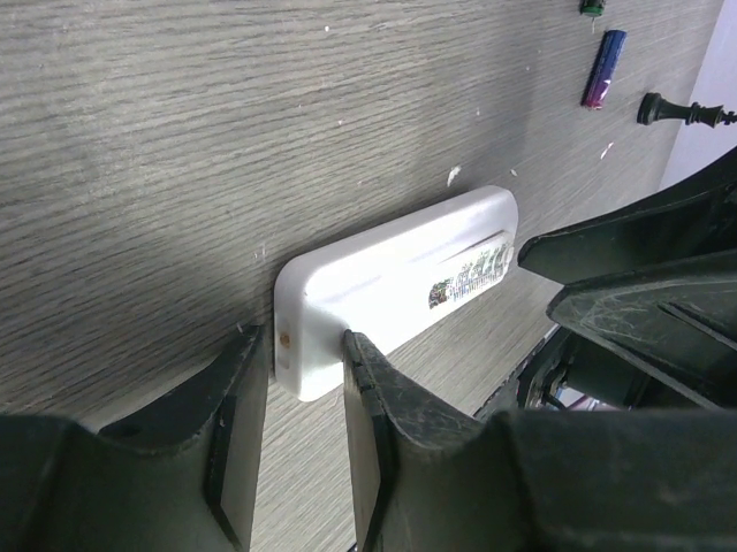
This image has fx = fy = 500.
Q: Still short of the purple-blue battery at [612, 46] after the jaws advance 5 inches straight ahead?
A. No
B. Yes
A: B
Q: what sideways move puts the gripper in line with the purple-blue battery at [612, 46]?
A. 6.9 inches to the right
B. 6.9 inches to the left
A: A
